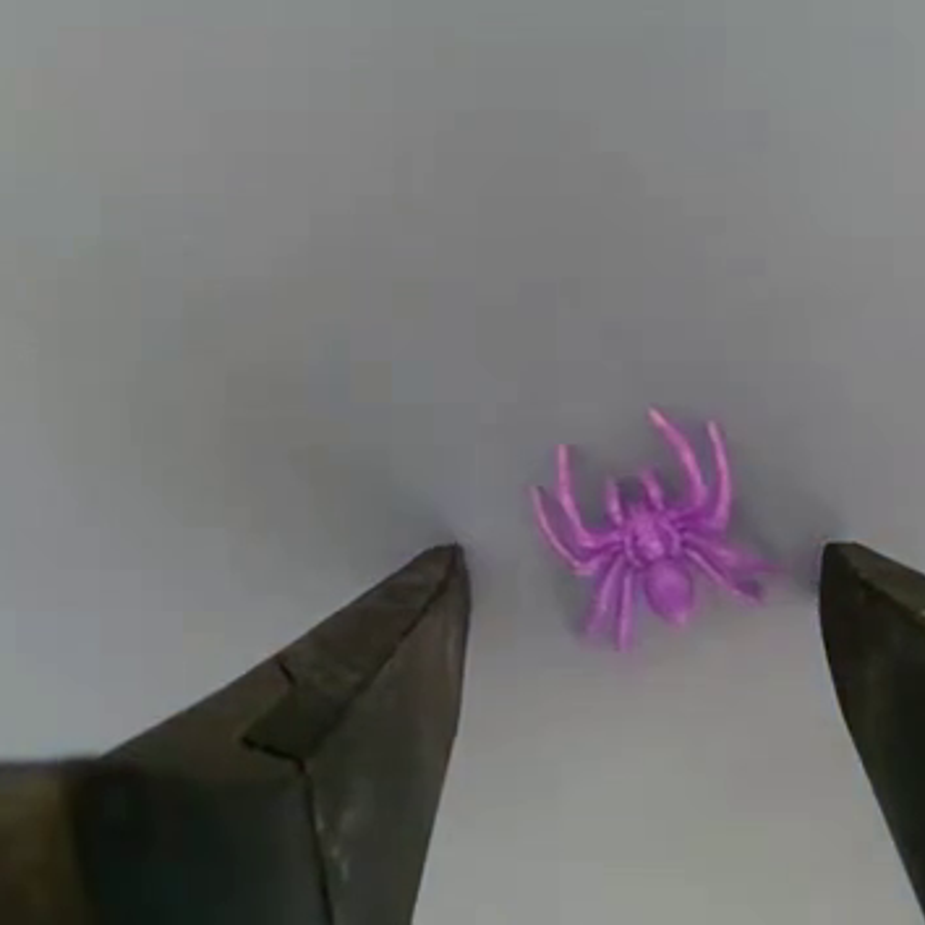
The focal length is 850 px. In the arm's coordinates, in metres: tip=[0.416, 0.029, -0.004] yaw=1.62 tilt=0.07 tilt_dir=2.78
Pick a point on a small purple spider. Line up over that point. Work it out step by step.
Small purple spider: pixel (659, 542)
Where the gripper would land: (638, 598)
Gap right in the picture ≈ 0.002 m
Gap up in the picture ≈ 0.008 m
Picture right, in the arm's axes = (cos(yaw), sin(yaw)) = (cos(1.62), sin(1.62)) = (-0.049, 0.999)
Picture up, in the arm's axes = (-sin(yaw), cos(yaw)) = (-0.999, -0.049)
Move = gap right × picture right + gap up × picture up = 0.002 × (-0.049, 0.999) + 0.008 × (-0.999, -0.049) = (-0.008, 0.002) m
Target = tip + move = (0.416, 0.029) + (-0.008, 0.002) = (0.408, 0.031) m
Length of the move = √((-0.008)² + 0.002²) = 0.008 m
Lined up before the move (within 0.02 m)? 0.008 < 0.02, so yes
